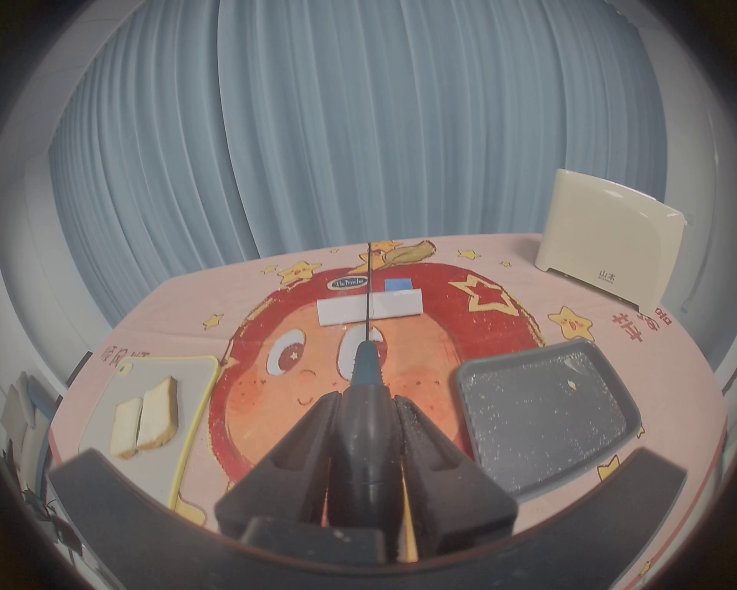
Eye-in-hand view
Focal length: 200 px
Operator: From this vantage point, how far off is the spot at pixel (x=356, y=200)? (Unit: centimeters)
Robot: 82.1 centimeters.
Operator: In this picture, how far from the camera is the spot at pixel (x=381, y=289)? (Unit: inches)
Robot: 10.5 inches.
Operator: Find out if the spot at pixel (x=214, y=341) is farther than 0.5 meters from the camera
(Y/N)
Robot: N.
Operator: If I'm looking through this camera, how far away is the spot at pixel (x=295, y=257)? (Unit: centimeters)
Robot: 40.6 centimeters.
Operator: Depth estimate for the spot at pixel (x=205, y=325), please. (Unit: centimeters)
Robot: 24.7 centimeters.
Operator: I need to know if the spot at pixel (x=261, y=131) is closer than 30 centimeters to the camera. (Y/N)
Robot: N.
